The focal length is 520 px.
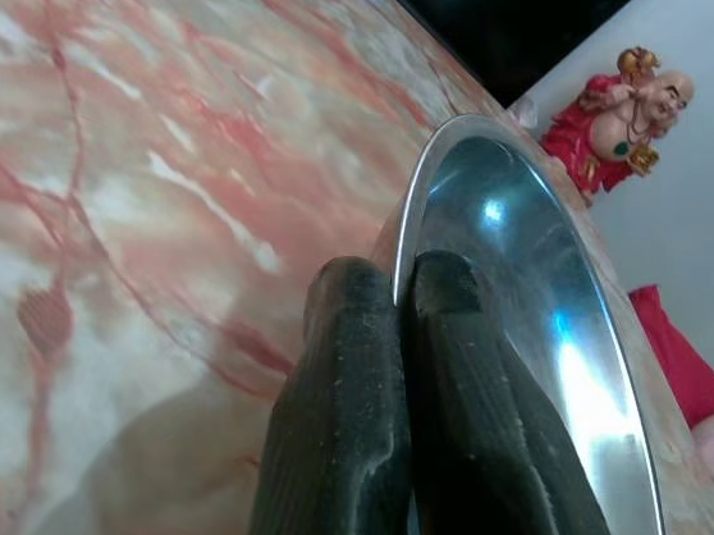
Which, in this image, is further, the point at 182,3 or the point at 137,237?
the point at 182,3

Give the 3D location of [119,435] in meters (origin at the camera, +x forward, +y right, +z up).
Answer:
(0.144, -0.066, -0.047)

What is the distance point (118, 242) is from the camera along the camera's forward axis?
0.181 m

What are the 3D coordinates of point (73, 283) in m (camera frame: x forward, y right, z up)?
(0.161, -0.088, -0.005)

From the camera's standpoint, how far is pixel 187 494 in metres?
0.148

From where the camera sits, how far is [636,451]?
216mm

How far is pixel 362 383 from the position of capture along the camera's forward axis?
6.3cm

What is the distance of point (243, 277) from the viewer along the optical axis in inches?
8.39

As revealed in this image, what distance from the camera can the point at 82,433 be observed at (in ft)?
0.454

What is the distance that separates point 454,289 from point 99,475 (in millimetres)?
111

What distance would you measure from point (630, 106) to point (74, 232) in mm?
1464

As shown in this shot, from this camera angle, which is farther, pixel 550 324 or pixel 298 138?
pixel 298 138

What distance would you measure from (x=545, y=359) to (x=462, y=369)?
17.4 centimetres

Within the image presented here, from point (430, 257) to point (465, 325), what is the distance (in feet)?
0.090

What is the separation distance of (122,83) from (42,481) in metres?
0.172

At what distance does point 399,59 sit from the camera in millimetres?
576

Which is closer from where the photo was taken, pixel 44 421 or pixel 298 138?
pixel 44 421

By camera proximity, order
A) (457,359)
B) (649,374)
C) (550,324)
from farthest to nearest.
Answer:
1. (649,374)
2. (550,324)
3. (457,359)

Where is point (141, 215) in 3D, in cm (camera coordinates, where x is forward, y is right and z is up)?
(19.5, -8.1, 2.0)

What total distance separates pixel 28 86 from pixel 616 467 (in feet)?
0.910

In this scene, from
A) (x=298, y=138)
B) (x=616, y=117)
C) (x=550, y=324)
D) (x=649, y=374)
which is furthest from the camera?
(x=616, y=117)

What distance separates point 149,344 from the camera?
0.167 meters

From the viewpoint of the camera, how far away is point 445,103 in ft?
1.962
